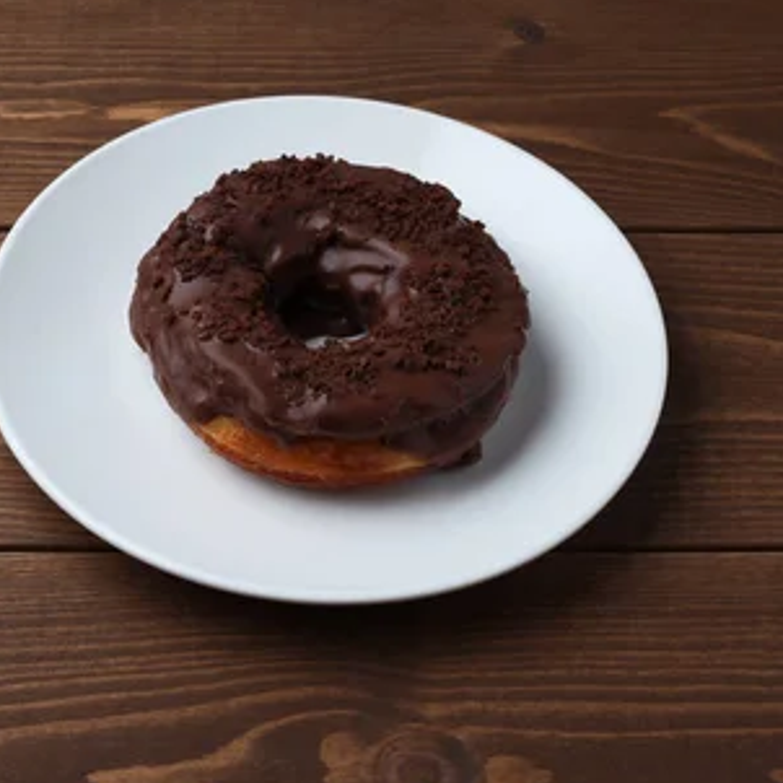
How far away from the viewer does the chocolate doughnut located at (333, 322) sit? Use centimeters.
Approx. 60.9 cm
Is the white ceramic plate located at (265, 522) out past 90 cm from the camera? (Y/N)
N
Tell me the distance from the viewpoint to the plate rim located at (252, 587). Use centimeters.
Approx. 54.6 cm
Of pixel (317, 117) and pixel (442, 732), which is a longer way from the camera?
Pixel (317, 117)
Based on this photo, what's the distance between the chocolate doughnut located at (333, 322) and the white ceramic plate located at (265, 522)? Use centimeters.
Approx. 6.7 cm
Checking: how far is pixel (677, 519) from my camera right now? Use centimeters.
Approx. 58.2 cm
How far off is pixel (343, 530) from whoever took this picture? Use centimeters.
Approx. 56.2 cm
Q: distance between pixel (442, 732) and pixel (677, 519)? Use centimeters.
Approx. 8.4 cm
